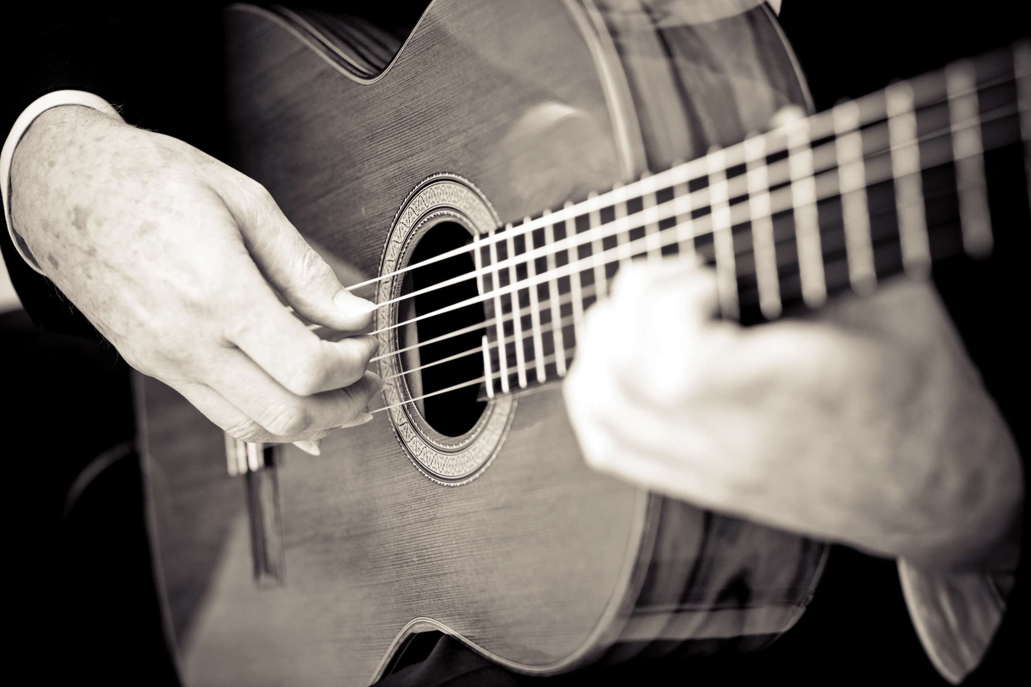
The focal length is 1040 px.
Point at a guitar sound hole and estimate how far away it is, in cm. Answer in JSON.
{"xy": [435, 326], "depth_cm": 41.0}
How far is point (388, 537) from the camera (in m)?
0.434
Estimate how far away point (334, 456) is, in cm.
46.1
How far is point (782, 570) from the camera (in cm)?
34.7
